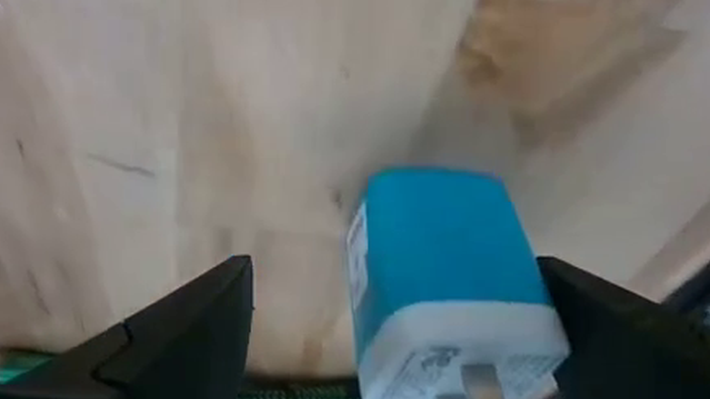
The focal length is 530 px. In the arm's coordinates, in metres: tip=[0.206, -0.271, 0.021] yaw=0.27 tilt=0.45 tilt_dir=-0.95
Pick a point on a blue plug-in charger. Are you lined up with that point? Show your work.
Blue plug-in charger: at (443, 282)
Going straight down, the gripper lands at: (395, 279)
Offset right in the image ≈ 0.003 m
Offset up in the image ≈ 0.020 m
Image right, in the arm's axes = (cos(yaw), sin(yaw)) = (cos(0.27), sin(0.27)) = (0.964, 0.267)
Image up, in the arm's axes = (-sin(yaw), cos(yaw)) = (-0.267, 0.964)
Move = offset right · image right + offset up · image up = 0.003 · (0.964, 0.267) + 0.020 · (-0.267, 0.964) = (-0.002, 0.020) m
Target = tip + move = (0.206, -0.271) + (-0.002, 0.020) = (0.204, -0.251) m
Length of the move = √((-0.002)² + 0.020²) = 0.02010 m
Lined up (within 0.02 m)? 0.02010 ≥ 0.02, so no
